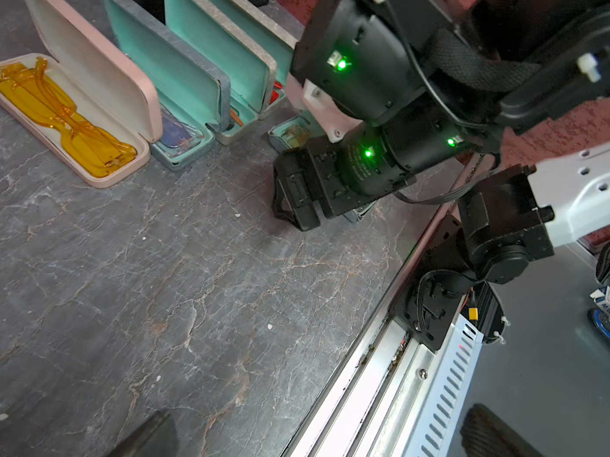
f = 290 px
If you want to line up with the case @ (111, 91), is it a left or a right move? To bring the tool in line with the case @ (111, 91), nudge it left.
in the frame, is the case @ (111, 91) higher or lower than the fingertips In the frame, the case @ (111, 91) appears higher than the fingertips.
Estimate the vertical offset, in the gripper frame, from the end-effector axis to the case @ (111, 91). For the arm to point straight at the case @ (111, 91), its up/down shift in the tool frame is 9.3cm up.
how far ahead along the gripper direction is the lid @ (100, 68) To be level with the lid @ (100, 68), the gripper must still advance 27.5cm.
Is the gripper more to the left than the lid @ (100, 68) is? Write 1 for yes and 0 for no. 0
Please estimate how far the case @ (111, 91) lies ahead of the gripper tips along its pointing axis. The forward distance from the fingertips along the gripper's axis to the case @ (111, 91) is 27.8cm.
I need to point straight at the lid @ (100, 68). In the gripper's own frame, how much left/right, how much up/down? The alignment correction needed for the lid @ (100, 68) in the gripper's frame is 21.9cm left and 11.2cm up.
